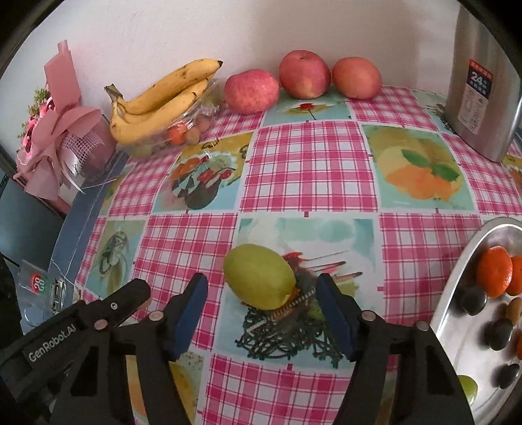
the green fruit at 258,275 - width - 49 millimeters
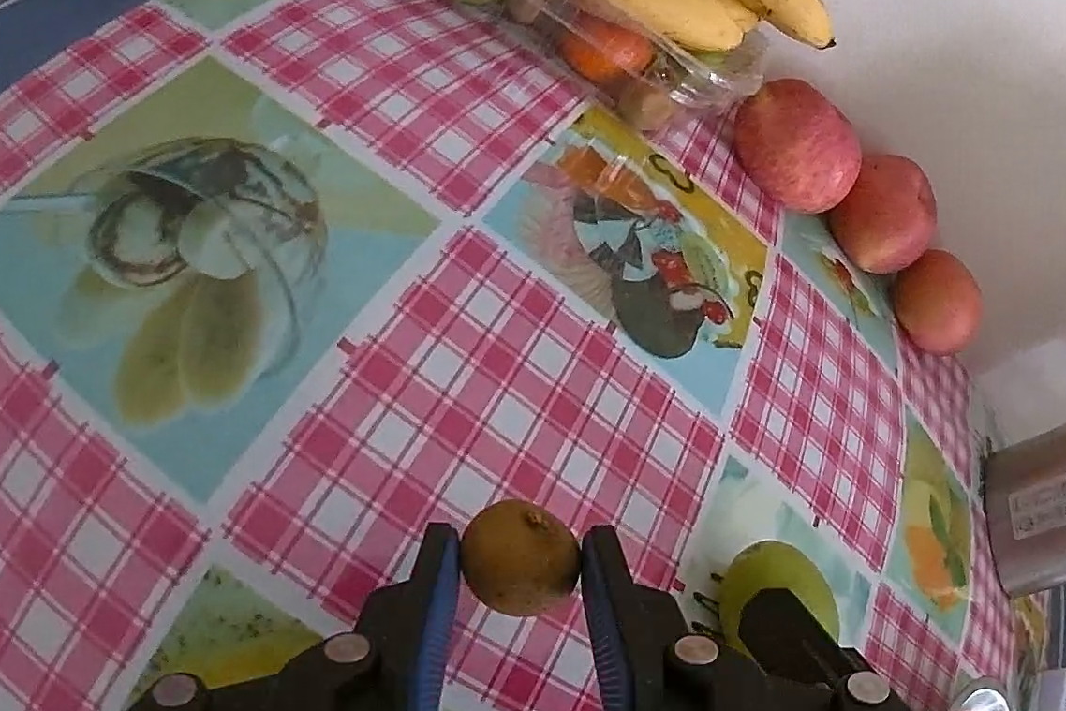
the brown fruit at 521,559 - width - 24 millimeters
